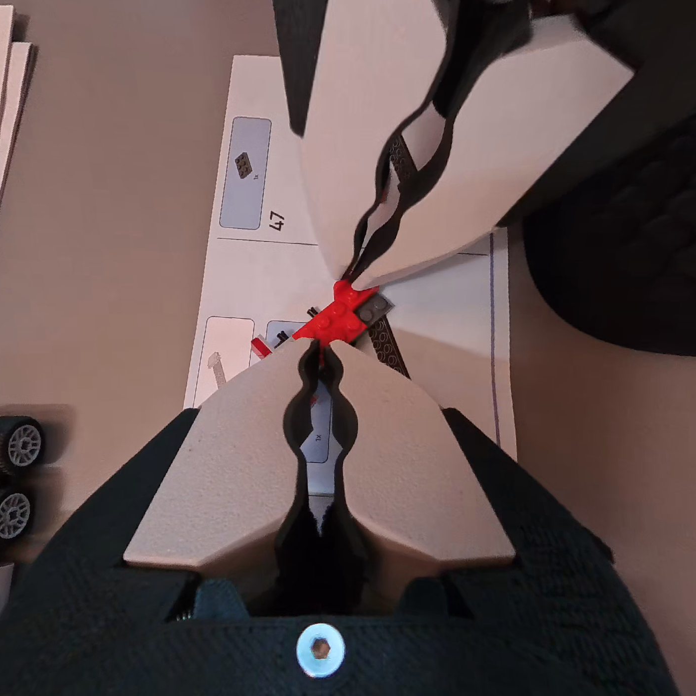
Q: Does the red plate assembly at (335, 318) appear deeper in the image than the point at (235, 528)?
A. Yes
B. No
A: A.
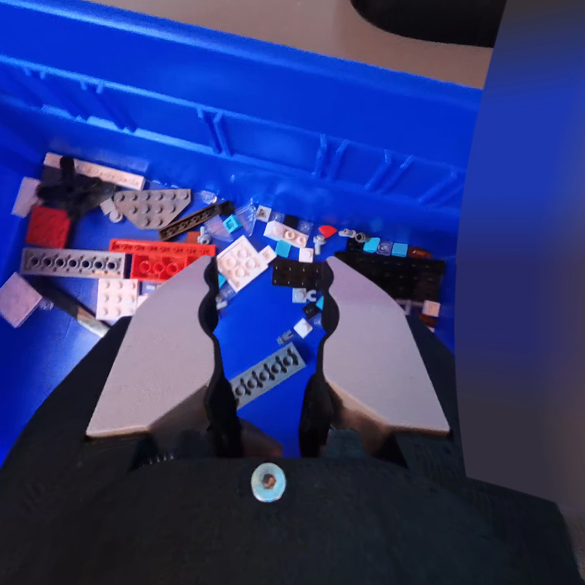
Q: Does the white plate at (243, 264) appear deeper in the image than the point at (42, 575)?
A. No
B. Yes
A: B.
